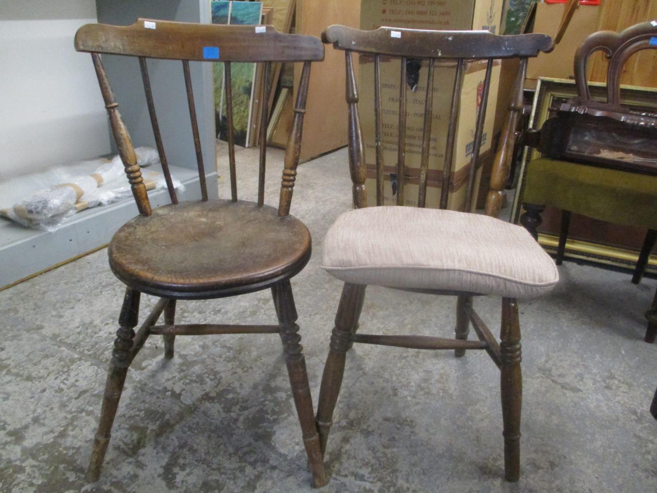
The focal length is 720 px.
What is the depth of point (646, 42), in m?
1.615
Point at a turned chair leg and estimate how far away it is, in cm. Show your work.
Pixel: (299, 376)
Opposite edges: (281, 281), (319, 486)
Apparent span = sqrt((319 - 281)^2 + (486 - 281)^2) = 208 px
True span ≈ 35.7 cm
Distance = focal length * true span / apparent span = 720 * 35.7 / 208 = 123.6 cm
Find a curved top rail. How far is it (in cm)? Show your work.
Pixel: (199, 42)
Opposite edges: (75, 38), (323, 48)
Apparent span = sqrt((323 - 75)^2 + (48 - 38)^2) = 248 px
True span ≈ 46.1 cm
Distance = focal length * true span / apparent span = 720 * 46.1 / 248 = 133.8 cm
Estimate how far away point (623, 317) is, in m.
1.818
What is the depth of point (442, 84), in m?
1.798
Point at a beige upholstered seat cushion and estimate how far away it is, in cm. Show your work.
Pixel: (436, 252)
Opposite edges: (326, 240), (554, 265)
Apparent span = sqrt((554 - 326)^2 + (265 - 240)^2) = 229 px
True span ≈ 37.0 cm
Distance = focal length * true span / apparent span = 720 * 37.0 / 229 = 116.3 cm
